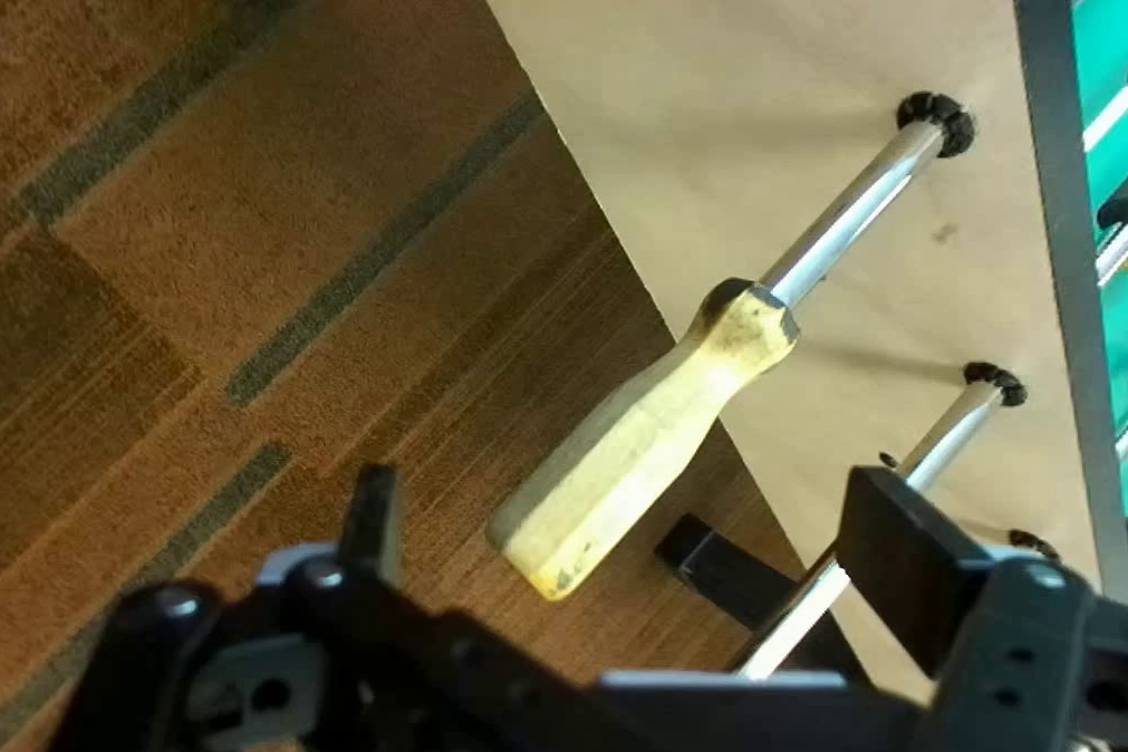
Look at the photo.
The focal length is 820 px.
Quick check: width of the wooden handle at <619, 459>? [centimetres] 3.4 centimetres
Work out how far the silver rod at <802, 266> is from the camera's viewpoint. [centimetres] 28.8 centimetres
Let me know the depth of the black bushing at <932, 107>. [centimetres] 29.8 centimetres
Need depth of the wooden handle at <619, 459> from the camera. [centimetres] 26.2 centimetres
